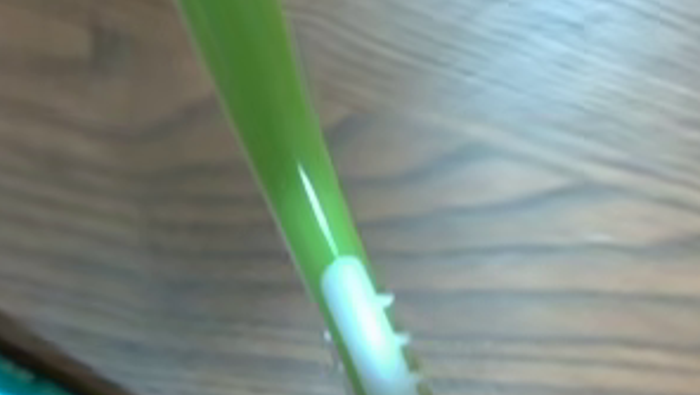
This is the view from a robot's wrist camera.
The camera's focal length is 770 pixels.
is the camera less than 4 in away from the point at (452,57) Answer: No
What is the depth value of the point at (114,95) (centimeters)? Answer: 20.5 cm
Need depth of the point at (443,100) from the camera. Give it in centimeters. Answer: 20.5 cm
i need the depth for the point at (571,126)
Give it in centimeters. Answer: 20.7 cm
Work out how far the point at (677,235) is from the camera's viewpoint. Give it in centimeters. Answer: 21.6 cm
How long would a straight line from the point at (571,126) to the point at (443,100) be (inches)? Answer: 1.4 in
